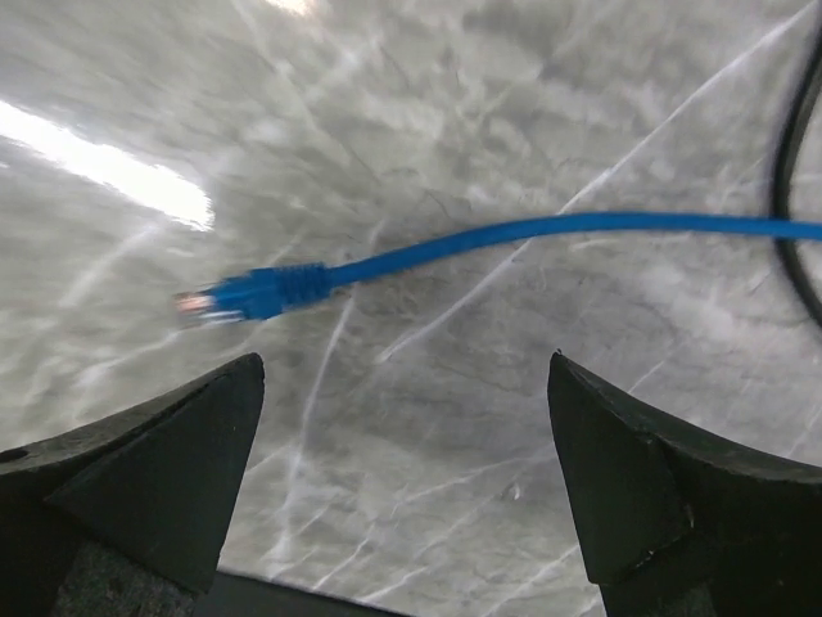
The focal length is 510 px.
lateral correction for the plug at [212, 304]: Left.
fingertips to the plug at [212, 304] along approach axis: 2 centimetres.
